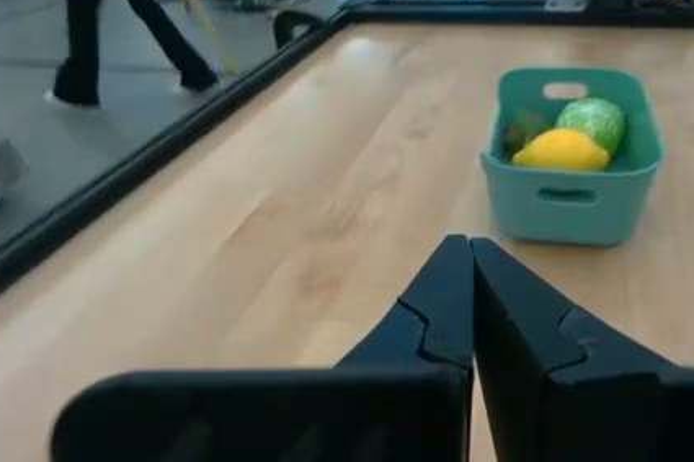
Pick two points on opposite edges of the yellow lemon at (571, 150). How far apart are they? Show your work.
Physical span ~ 5.5 cm
Opposite edges: (521, 150), (605, 150)
Apparent span = 605 - 521 = 84 px
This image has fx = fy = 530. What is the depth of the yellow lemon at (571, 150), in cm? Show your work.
Depth = focal length * physical span / apparent span = 530 * 5.5 / 84 = 34.7 cm
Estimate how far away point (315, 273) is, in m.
0.32
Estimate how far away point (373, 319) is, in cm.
28.6
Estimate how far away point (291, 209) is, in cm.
37.8
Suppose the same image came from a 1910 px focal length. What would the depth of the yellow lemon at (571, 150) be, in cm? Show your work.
Depth = focal length * physical span / apparent span = 1910 * 5.5 / 84 = 125.1 cm
